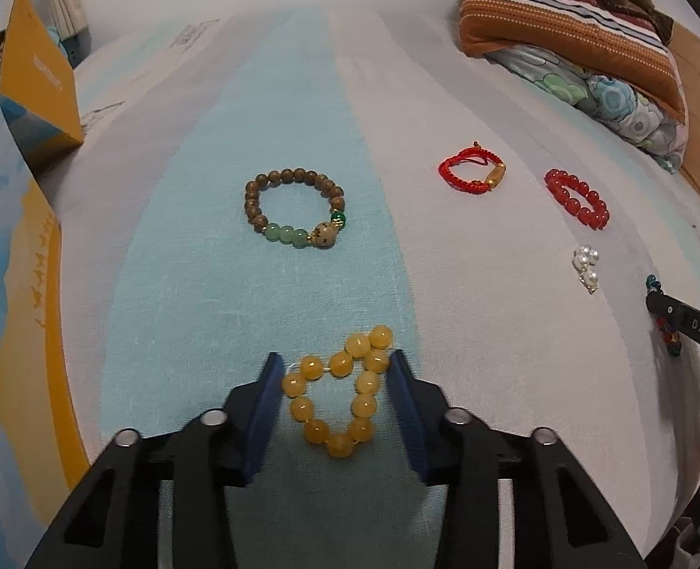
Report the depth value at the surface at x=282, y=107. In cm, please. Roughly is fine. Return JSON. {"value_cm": 25}
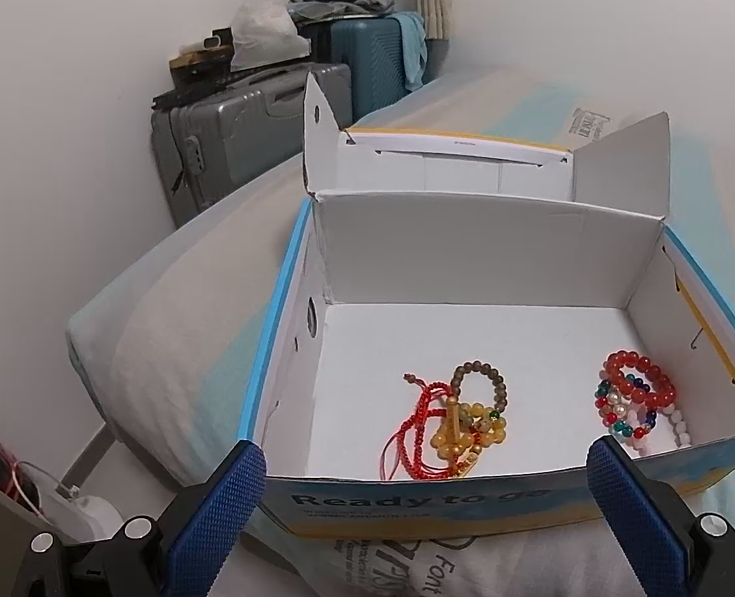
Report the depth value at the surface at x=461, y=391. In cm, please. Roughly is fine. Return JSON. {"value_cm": 31}
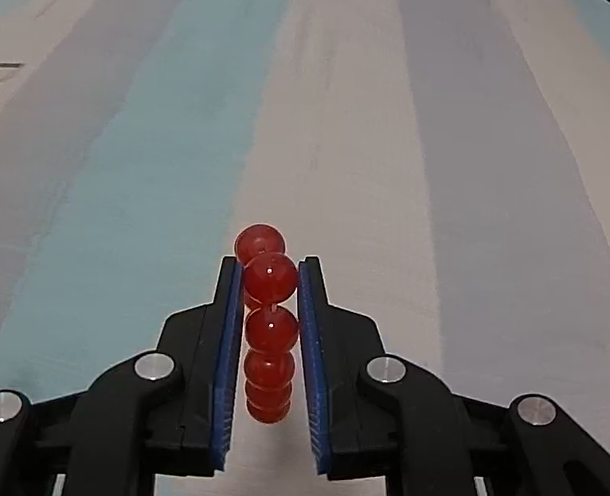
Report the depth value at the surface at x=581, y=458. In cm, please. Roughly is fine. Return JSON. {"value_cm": 6}
